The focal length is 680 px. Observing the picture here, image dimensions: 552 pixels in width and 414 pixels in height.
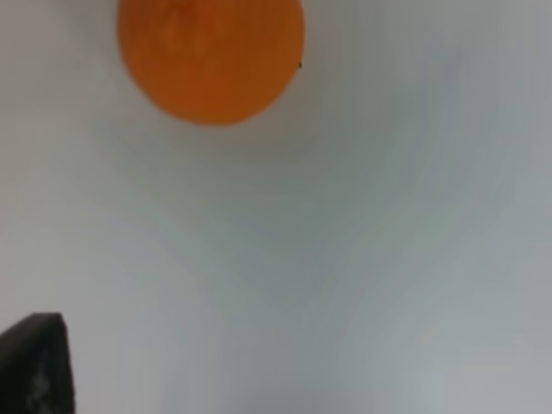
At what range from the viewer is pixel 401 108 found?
328 mm

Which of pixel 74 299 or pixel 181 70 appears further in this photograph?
pixel 74 299

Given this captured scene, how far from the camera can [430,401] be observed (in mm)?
341

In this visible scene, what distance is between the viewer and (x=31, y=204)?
1.102 ft

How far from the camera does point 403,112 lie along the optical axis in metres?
0.33

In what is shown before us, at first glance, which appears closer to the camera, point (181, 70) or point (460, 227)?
point (181, 70)

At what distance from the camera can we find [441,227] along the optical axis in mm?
333

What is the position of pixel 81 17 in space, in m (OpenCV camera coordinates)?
(-0.092, -0.091, 0.327)

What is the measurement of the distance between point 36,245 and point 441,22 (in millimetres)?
224

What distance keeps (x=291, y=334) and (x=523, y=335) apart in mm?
116

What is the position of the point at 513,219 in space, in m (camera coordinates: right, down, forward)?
(0.117, 0.006, 0.332)

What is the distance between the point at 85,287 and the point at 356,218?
0.14m

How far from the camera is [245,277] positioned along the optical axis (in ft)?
1.11

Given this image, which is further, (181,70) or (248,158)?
(248,158)

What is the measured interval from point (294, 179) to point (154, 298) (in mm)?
91

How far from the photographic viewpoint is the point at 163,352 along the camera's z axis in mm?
341

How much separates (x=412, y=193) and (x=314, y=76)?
7.5cm

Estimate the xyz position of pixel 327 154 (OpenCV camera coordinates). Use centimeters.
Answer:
(2.5, -2.6, 33.1)

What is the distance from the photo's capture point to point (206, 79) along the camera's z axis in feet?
0.90

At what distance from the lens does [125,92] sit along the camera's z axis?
330 millimetres

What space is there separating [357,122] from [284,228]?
63 millimetres
